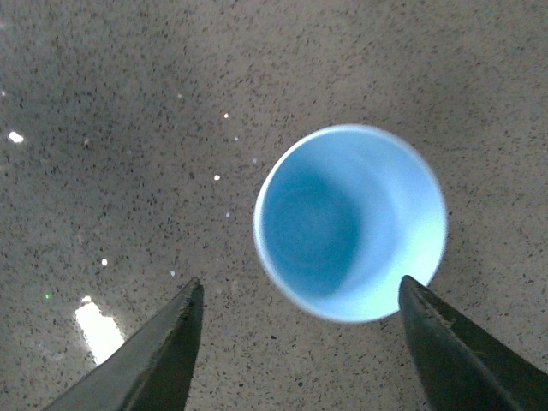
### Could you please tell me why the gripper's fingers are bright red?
The gripper's fingers are actually black, not red.

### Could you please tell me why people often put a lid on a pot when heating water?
A lid keeps heat in, so the water boils sooner.

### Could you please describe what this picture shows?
A light blue, round, open container sits on a dark speckled surface, with the two dark fingers of a gripper reaching in from the bottom edge.

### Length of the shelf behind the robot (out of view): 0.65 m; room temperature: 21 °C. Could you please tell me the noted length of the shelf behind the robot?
The shelf's noted length is 0.65 m.

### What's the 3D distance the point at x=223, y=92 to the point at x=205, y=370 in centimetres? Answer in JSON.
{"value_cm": 18.3}

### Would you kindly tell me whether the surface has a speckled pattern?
Yes, it's speckled.

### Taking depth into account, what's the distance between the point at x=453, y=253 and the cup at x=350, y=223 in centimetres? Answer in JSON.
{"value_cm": 8.0}

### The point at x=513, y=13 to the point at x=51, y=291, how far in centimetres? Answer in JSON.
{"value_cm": 37.5}

